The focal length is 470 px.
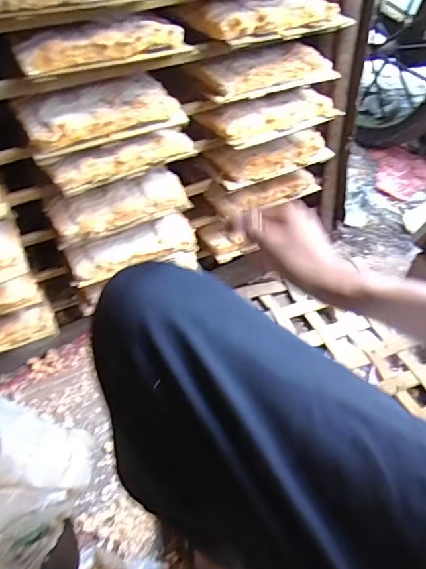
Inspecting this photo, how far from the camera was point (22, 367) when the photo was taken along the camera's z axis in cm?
86.1

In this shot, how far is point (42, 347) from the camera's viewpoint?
874 mm

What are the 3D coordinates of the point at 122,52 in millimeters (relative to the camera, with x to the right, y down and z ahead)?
(-114, -290, 580)

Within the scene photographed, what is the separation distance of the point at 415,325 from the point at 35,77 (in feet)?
1.677

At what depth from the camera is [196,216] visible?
86.8 centimetres

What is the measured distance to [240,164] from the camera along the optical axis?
81.1cm

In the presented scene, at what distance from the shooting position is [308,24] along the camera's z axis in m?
0.691

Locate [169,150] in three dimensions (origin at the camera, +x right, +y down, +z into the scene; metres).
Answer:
(-0.065, -0.202, 0.701)

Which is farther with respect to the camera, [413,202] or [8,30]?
[413,202]

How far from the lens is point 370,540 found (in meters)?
0.285

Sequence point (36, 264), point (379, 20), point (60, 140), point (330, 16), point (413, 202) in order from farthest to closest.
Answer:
point (379, 20) → point (413, 202) → point (36, 264) → point (330, 16) → point (60, 140)

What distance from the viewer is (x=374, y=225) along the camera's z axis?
1173 mm

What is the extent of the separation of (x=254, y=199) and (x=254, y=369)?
61.7 cm

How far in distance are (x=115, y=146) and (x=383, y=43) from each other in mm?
1001

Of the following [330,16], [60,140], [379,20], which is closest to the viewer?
[60,140]

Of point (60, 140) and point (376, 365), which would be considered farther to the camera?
point (376, 365)

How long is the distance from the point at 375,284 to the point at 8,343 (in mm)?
602

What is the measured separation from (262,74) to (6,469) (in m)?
0.694

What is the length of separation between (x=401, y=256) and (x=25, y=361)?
33.51 inches

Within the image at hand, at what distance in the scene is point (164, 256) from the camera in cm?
79.7

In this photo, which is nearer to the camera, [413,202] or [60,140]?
[60,140]

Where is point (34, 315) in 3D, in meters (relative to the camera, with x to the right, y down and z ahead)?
(-0.290, 0.050, 0.761)

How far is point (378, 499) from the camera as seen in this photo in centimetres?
28.6
